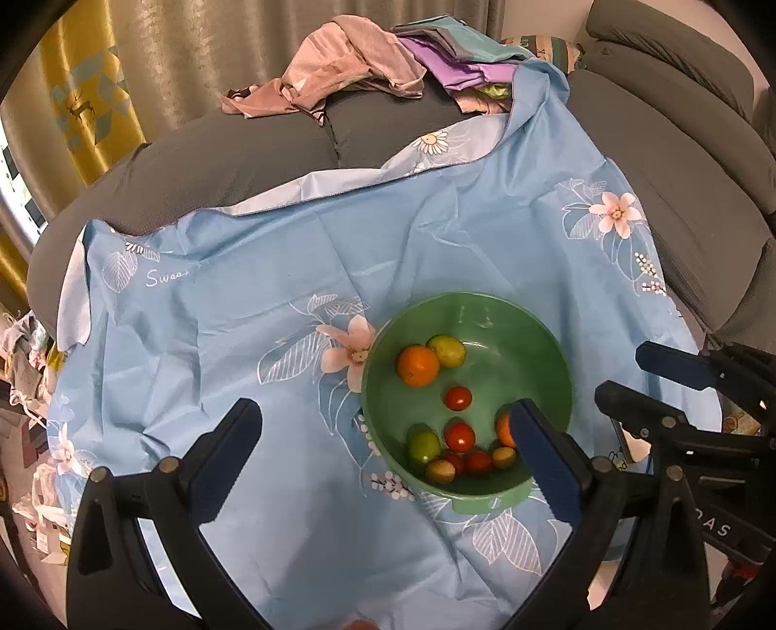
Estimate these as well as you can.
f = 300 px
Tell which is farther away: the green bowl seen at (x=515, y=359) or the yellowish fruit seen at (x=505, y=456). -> green bowl
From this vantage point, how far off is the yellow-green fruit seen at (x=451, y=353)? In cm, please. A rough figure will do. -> 32
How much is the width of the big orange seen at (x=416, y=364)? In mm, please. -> 46
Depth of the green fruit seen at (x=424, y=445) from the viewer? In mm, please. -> 268
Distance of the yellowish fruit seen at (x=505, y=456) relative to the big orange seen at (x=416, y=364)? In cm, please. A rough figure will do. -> 13
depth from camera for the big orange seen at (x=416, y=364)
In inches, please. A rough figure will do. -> 12
